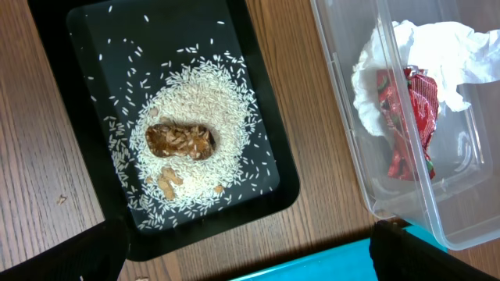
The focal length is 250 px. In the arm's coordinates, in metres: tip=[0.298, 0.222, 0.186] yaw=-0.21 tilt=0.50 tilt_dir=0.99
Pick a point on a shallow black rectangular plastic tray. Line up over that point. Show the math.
Shallow black rectangular plastic tray: pixel (266, 94)
Spot straight below the gripper: (215, 172)
Offset right in the image ≈ 0.051 m
Offset up in the image ≈ 0.086 m
Image right, in the arm's axes = (cos(yaw), sin(yaw)) = (cos(-0.21), sin(-0.21)) = (0.978, -0.208)
Image up, in the arm's axes = (-sin(yaw), cos(yaw)) = (0.208, 0.978)
Move = offset right × image right + offset up × image up = 0.051 × (0.978, -0.208) + 0.086 × (0.208, 0.978) = (0.068, 0.073) m
New position = tip + move = (0.298, 0.222) + (0.068, 0.073) = (0.366, 0.295) m
Distance to move = √(0.068² + 0.073²) = 0.100 m
Lined up before the move (within 0.02 m)? 0.100 ≥ 0.02, so no
